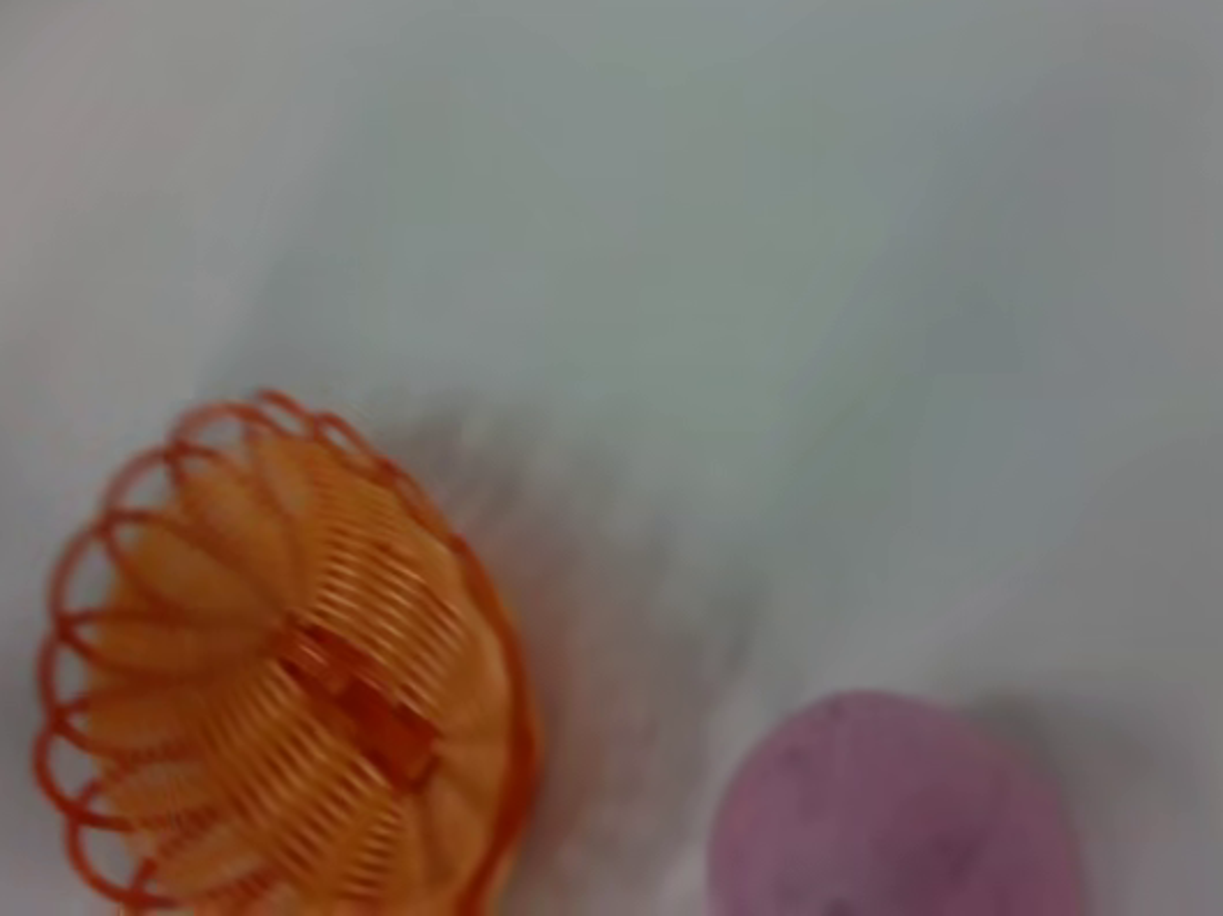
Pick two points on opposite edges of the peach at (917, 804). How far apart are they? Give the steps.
Real span ≈ 6.1 cm
Opposite edges: (723, 804), (1062, 804)
Apparent span = 1062 − 723 = 339 px
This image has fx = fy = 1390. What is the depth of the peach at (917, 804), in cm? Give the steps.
Depth = focal length × real span / apparent span = 1390 × 6.1 / 339 = 25.0 cm
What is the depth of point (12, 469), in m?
0.50
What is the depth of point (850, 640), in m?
0.30
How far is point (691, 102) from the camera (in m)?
0.39
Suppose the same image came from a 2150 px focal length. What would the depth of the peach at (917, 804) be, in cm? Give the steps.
Depth = focal length × real span / apparent span = 2150 × 6.1 / 339 = 38.7 cm
